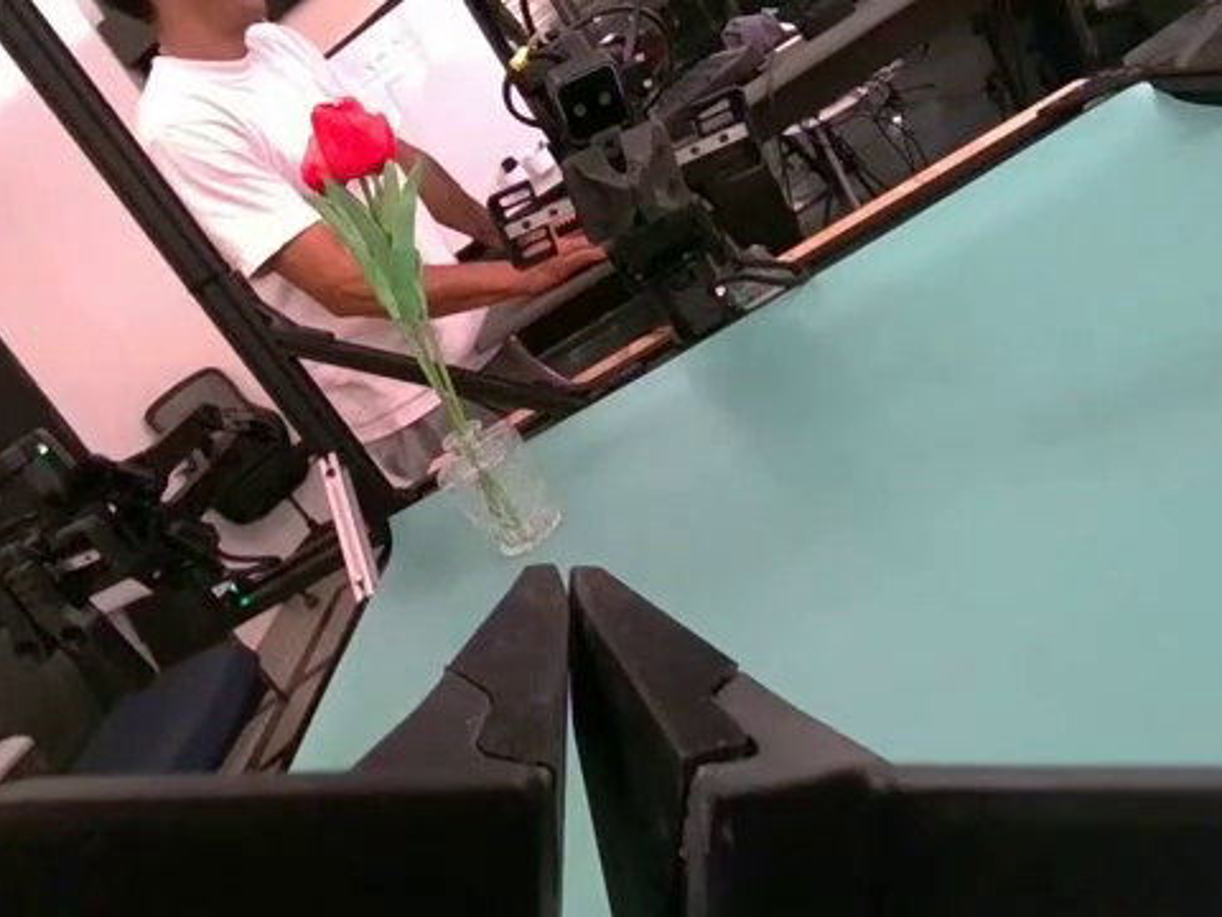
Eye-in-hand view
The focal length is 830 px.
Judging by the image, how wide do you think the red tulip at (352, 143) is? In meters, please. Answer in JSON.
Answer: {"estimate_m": 0.059}
